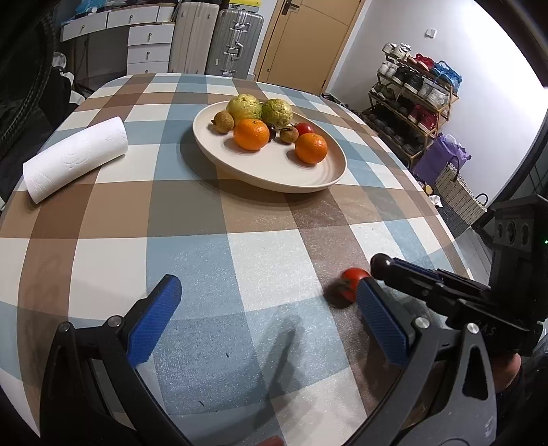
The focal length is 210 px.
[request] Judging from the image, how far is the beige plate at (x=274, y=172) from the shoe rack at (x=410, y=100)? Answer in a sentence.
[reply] My estimate is 1.771 metres.
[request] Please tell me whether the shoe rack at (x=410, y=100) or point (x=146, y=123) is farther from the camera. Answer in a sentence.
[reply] The shoe rack at (x=410, y=100) is the more distant one.
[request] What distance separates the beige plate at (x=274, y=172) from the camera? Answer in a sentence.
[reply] It's 0.233 metres away.
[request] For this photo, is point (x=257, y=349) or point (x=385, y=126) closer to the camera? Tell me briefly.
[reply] Point (x=257, y=349), by the look of it.
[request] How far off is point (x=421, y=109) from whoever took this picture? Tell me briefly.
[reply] Looks like 1.082 metres.
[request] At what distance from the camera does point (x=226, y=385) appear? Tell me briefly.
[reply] 0.097 metres.
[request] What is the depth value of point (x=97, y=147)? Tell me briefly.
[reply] Roughly 0.147 metres.
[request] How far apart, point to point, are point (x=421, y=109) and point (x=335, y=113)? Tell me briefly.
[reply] 1.214 metres
